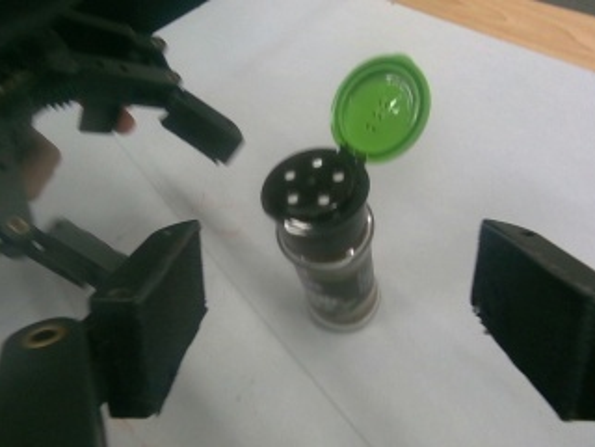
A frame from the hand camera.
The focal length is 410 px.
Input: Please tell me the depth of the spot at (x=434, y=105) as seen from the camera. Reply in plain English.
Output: The spot at (x=434, y=105) appears at a camera distance of 310 millimetres.
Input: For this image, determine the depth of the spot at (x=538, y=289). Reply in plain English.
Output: The camera sees the spot at (x=538, y=289) at a depth of 78 millimetres.
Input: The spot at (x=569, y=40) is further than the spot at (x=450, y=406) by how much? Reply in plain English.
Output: The depth gap between the spot at (x=450, y=406) and the farther spot at (x=569, y=40) is 161 millimetres.
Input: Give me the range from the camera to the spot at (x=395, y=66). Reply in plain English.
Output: Looking through the camera, the spot at (x=395, y=66) is about 151 millimetres away.
